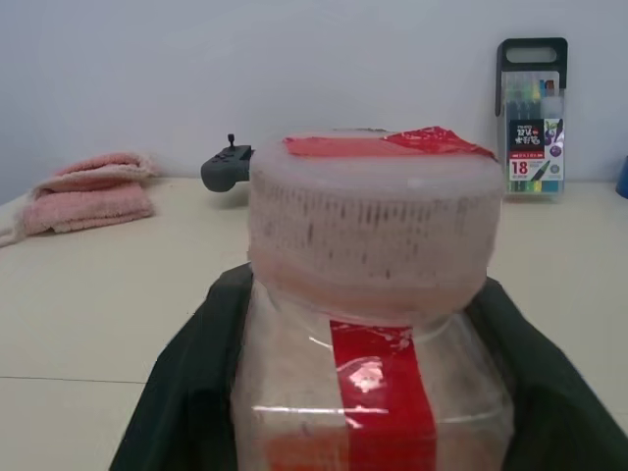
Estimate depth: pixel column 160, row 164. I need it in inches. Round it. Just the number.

23

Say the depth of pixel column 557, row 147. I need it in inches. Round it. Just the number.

18

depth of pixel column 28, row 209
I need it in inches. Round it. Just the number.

17

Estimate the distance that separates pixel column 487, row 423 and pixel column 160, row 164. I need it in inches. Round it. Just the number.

23

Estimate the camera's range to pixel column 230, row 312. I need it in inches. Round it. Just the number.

3

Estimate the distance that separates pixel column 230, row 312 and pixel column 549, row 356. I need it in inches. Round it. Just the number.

2

